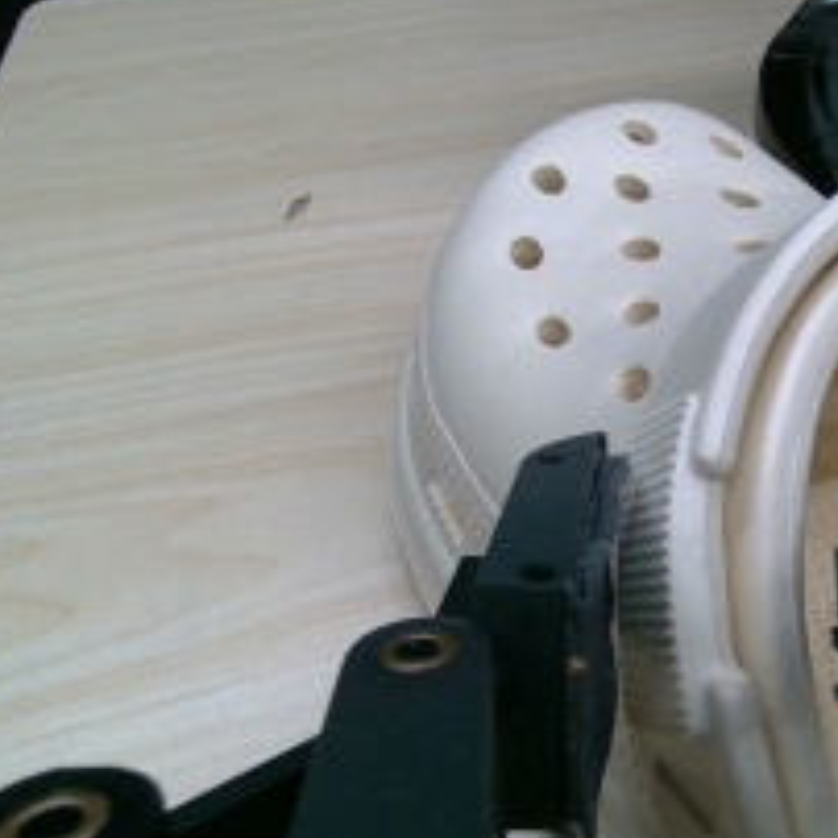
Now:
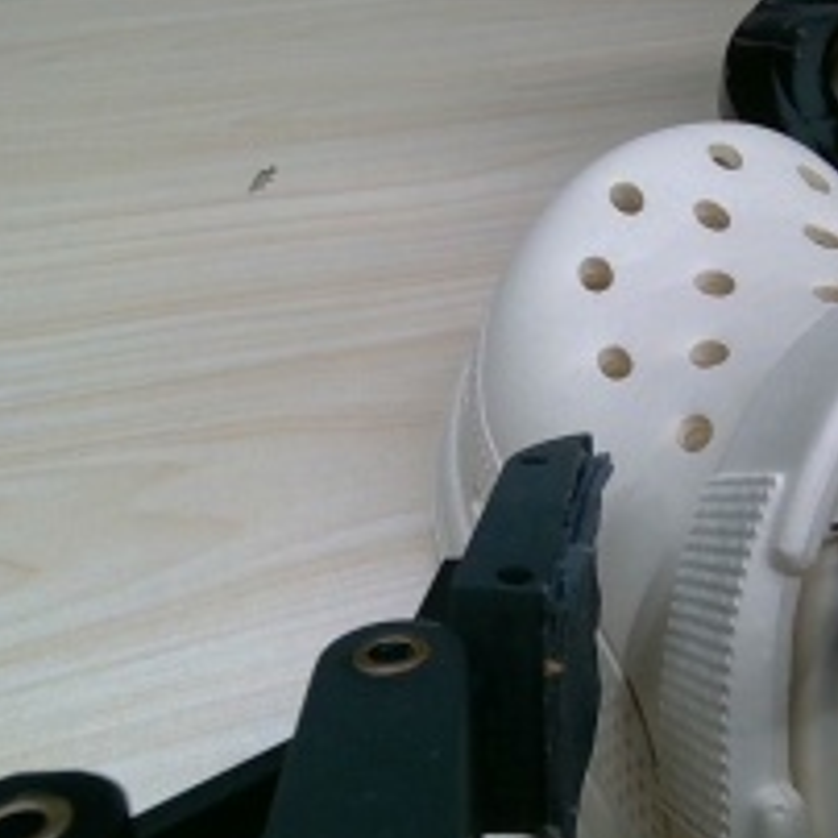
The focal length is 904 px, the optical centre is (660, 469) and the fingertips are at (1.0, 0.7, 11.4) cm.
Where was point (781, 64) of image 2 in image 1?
[816, 77]
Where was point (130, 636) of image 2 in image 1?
[168, 678]
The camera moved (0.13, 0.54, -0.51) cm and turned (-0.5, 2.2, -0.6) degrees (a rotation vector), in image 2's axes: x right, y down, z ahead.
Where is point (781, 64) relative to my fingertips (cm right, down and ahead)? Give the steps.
Same point in image 1: (816, 77)
Lens distortion: small
Without the rotation = (816, 77) rotated by (0.5, -2.2, 0.6) degrees = (785, 71)
Disparity in y = 71 − 64 = 7 px, too small to triangulate
Estimated depth ≈ 32.5 cm
Right of the camera = (x − centre x) × depth / focal length = (781 − 660) × 32.5 / 904 = 4.4 cm
Down from the camera = (y − centre y) × depth / focal length = (64 − 469) × 32.5 / 904 = -14.6 cm
From the fingertips = (right, down, depth) − fingertips = (4.4, -14.6, 32.5) − (1.0, 0.7, 11.4) = (3.4, -15.3, 21.1) cm
Between the fingers? no
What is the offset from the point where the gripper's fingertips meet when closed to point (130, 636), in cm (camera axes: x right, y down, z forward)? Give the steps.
Same point in image 1: (168, 678)
Lens distortion: small
Without the rotation = (168, 678) rotated by (0.5, -2.2, 0.6) degrees = (121, 669)
Disparity in y = 669 − 636 = 33 px
Pixels from centre = 669 − 469 = 200 px
Depth = (focal length × move down − pixels from centre × move ahead) / disparity = (904 × 0.54 − 200 × (-0.51)) / 33 = (488.16 − (-102)) / 33 = 590.16 / 33 = 17.9 cm
Right of the camera = (x − centre x) × depth / focal length = (130 − 660) × 17.9 / 904 = -10.5 cm
Down from the camera = (y − centre y) × depth / focal length = (636 − 469) × 17.9 / 904 = 3.3 cm
From the fingertips = (right, down, depth) − fingertips = (-10.5, 3.3, 17.9) − (1.0, 0.7, 11.4) = (-11.5, 2.6, 6.5) cm
Between the fingers? no
